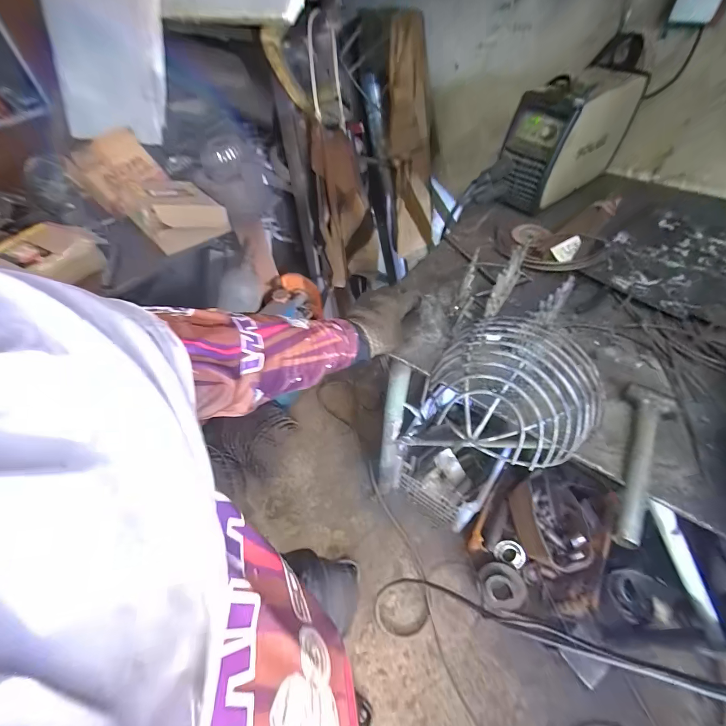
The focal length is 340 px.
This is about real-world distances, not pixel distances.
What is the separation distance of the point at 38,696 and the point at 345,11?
125.5 cm

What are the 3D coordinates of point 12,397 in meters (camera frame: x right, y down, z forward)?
(-0.154, 0.015, 0.151)

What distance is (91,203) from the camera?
3.578 ft

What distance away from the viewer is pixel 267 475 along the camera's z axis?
53.71 inches

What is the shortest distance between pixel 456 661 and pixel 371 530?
433 millimetres

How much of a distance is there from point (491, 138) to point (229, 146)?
88.4 centimetres

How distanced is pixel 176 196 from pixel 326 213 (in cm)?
44.9

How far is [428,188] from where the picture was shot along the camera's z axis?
124.1cm

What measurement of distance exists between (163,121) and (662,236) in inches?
56.74

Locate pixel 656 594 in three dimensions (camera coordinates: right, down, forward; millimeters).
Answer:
(895, 708, 1047)

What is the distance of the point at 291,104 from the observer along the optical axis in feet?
3.480

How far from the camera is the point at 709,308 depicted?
61.8 centimetres

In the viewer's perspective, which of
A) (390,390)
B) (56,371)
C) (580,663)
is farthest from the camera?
(580,663)

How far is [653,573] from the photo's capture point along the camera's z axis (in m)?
1.047

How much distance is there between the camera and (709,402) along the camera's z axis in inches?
20.50

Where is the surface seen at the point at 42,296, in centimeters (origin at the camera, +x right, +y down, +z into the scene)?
(-16.1, -3.3, 17.2)

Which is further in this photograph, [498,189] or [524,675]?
[524,675]

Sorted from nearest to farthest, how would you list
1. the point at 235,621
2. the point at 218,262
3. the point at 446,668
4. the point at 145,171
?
the point at 235,621
the point at 446,668
the point at 145,171
the point at 218,262

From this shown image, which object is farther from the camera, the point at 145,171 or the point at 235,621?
the point at 145,171

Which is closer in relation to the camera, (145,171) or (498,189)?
(498,189)

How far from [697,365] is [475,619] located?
0.944m

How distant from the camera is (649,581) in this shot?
3.422 ft

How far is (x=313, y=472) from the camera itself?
4.568ft
